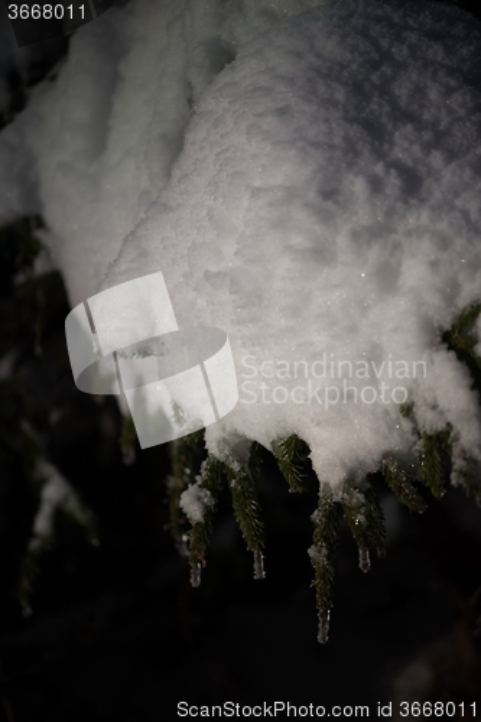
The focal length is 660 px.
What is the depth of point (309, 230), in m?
0.41
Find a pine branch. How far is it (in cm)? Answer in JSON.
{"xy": [325, 547], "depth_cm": 42.7}
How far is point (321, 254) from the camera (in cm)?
40.7
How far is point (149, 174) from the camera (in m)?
0.50
